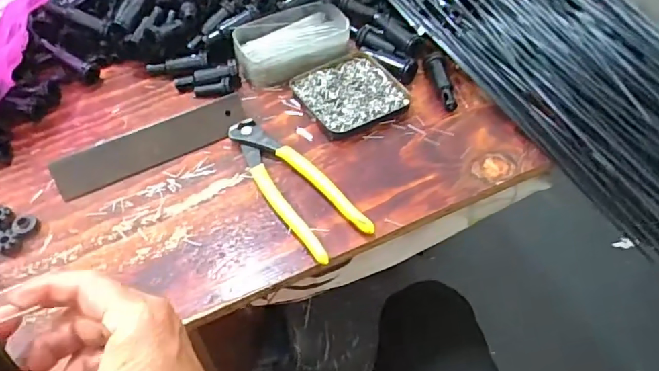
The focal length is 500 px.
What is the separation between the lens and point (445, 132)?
0.482 metres

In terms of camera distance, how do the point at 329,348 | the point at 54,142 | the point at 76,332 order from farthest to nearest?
the point at 329,348
the point at 54,142
the point at 76,332

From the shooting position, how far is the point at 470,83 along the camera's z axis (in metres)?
0.517

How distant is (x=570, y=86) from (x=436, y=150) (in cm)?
12.9

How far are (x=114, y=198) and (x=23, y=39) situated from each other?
19.9cm

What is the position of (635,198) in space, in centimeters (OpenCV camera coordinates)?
(24.8, 1.1, 40.8)

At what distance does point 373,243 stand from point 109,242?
217mm

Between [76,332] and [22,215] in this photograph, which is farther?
[22,215]

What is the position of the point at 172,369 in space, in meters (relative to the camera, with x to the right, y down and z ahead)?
(-0.073, 0.086, 0.234)

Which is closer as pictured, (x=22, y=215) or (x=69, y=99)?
(x=22, y=215)

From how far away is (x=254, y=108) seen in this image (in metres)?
0.512

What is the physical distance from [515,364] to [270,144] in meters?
1.129

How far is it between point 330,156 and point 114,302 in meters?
0.255

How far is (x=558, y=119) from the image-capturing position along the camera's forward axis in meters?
0.450

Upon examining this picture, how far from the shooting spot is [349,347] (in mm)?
1070

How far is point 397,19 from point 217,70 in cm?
20.2

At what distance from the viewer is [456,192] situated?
44.2 cm

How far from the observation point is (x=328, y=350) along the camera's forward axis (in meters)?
1.061

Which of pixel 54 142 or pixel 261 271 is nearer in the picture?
pixel 261 271

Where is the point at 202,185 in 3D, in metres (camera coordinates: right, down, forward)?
(-0.113, 0.000, 0.448)

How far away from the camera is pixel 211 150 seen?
1.550 ft

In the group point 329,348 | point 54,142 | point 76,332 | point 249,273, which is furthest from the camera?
point 329,348

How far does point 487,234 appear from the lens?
1.302 m
